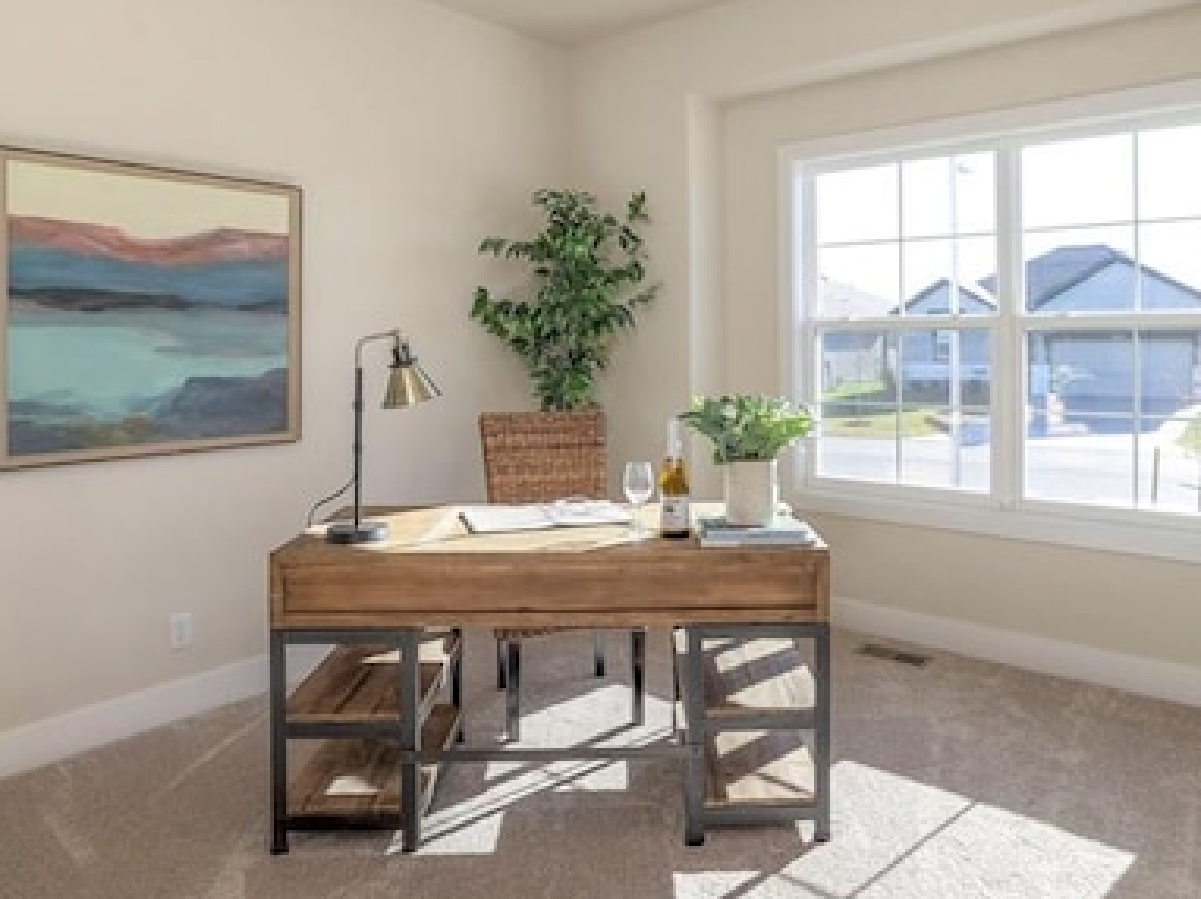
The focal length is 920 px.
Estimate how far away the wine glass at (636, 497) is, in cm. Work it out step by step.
Opposite edges: (638, 461), (639, 534)
Real size ≈ 22.0 cm
Size in the image = √((639 - 638)² + (534 - 461)²) = 73 px
Depth = focal length × real size / size in the image = 920 × 22.0 / 73 = 277.3 cm
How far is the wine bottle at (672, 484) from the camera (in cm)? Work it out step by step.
Opposite edges: (671, 419), (675, 536)
Real size ≈ 33.5 cm
Size in the image = √((675 - 671)² + (536 - 419)²) = 117 px
Depth = focal length × real size / size in the image = 920 × 33.5 / 117 = 263.4 cm
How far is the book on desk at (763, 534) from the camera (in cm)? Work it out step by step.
Opposite edges: (693, 534), (814, 532)
Real size ≈ 32.6 cm
Size in the image = √((814 - 693)² + (534 - 532)²) = 121 px
Depth = focal length × real size / size in the image = 920 × 32.6 / 121 = 247.9 cm
